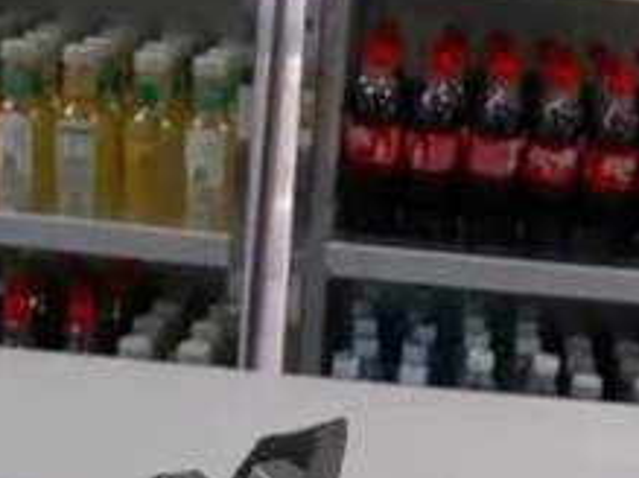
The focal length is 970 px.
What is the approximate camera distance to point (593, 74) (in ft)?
3.868

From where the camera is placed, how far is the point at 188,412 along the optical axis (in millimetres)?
587

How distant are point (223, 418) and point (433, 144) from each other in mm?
635

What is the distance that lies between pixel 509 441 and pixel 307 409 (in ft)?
0.401

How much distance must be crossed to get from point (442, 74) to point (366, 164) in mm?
140

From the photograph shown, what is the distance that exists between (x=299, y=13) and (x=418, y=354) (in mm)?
478

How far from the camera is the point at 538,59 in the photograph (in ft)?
4.168

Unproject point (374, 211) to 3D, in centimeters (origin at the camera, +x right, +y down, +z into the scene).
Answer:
(7.2, -3.4, 118.4)

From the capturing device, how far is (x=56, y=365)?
25.01 inches

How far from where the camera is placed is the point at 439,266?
115.3 centimetres

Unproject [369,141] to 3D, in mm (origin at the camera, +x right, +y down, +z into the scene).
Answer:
(62, -114, 1144)

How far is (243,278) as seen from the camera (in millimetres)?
1101

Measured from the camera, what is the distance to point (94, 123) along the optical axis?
119.2cm

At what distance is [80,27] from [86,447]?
895mm

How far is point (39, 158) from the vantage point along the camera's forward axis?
1209 mm

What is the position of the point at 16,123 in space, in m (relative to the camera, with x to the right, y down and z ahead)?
(-0.337, -0.133, 1.200)

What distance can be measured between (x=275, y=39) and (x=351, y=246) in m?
0.265

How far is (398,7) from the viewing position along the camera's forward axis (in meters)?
1.438
